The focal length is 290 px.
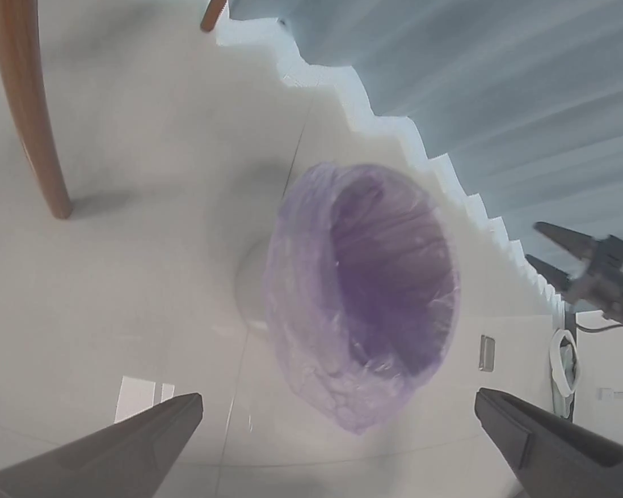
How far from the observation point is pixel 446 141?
0.738m

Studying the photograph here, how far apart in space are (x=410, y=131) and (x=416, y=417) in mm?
723

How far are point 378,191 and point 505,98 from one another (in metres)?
0.487

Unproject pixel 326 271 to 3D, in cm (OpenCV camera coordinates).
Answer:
(1.4, 2.0, 27.0)

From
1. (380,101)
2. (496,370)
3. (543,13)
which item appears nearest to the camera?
(543,13)

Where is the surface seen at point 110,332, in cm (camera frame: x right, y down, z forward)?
(-27.0, 11.1, 34.4)

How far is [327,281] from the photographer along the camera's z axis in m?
0.269

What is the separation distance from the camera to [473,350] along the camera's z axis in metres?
0.769

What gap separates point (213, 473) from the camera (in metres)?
0.368

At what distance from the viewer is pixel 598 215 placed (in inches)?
27.17

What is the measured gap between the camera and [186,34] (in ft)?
1.480

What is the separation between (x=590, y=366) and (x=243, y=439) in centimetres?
220.8

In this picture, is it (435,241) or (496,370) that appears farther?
(496,370)

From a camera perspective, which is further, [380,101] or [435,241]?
[380,101]

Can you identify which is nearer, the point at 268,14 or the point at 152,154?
the point at 152,154

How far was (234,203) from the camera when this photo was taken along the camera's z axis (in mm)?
456

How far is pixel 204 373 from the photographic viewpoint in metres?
0.405

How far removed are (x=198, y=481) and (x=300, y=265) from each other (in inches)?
14.77

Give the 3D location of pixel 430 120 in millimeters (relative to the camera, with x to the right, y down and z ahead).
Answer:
(295, -323, 664)

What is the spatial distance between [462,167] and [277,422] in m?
0.785

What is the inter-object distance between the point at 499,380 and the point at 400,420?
518 millimetres

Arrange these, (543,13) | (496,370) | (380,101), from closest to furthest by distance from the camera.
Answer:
1. (543,13)
2. (380,101)
3. (496,370)

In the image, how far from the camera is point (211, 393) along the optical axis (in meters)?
0.404
